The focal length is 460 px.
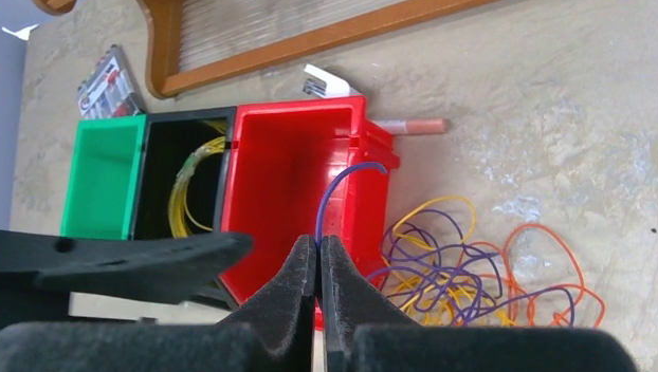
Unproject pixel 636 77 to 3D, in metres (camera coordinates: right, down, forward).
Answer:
(0.208, -0.073, 0.312)

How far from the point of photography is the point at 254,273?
39.8 cm

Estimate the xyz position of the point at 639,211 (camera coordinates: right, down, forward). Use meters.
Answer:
(0.202, 0.017, 0.298)

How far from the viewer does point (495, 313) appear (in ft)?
1.085

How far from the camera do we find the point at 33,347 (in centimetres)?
3.3

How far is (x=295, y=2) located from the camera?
19.05 inches

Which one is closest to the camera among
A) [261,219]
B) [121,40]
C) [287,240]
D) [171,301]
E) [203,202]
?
[171,301]

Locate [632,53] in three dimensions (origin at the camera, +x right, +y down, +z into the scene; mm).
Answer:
(208, -91, 317)

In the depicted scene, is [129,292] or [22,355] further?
[129,292]

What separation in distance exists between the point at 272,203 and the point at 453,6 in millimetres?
223

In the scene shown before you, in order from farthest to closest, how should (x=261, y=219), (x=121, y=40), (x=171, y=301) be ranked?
(x=121, y=40)
(x=261, y=219)
(x=171, y=301)

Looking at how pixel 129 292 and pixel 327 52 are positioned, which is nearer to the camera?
pixel 129 292

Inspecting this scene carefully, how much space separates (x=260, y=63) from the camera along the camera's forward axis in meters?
0.465

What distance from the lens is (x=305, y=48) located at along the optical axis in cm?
43.7

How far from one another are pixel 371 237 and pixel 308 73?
172 millimetres

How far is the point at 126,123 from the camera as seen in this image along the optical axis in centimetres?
46.8

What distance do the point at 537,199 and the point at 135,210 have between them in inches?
13.90

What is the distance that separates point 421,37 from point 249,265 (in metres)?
0.247

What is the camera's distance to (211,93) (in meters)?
0.527

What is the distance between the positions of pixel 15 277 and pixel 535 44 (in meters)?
0.360

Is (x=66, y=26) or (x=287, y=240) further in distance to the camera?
(x=66, y=26)

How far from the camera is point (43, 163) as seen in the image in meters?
0.698

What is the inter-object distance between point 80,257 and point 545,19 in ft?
1.144
